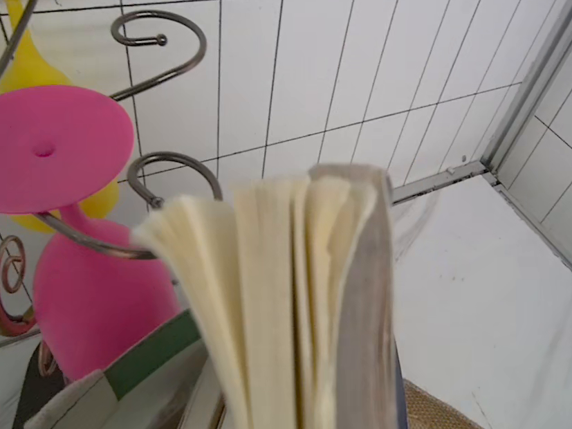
Tell me which of pixel (x=88, y=3) and pixel (x=120, y=324) sits nearer to the lens.
=> Pixel (x=120, y=324).
Estimate the camera's range to pixel (x=485, y=404). (Unit: inches) No need to be exact.
=> 20 inches.
Tell me how far into the scene pixel (x=463, y=171) sits, measured from the camera. (Unit: inches) No need to be exact.
=> 30 inches.
I'd like the distance from the camera to pixel (x=517, y=147). (Unit: inches) No need to be exact.
=> 30 inches.
Between pixel (x=312, y=359) and pixel (x=88, y=3), what's the distance (inches)? No need to be exact.
=> 14 inches.
I need the actual distance from pixel (x=485, y=404) to pixel (x=463, y=171), not the on-screen one. (Unit: inches) No need to be exact.
=> 15 inches.
what's the real distance pixel (x=120, y=324) to pixel (x=517, y=147)
(Unit: inches) No need to be exact.
=> 27 inches.
Is pixel (x=312, y=359) out past 1 inch from the camera?
=> Yes.
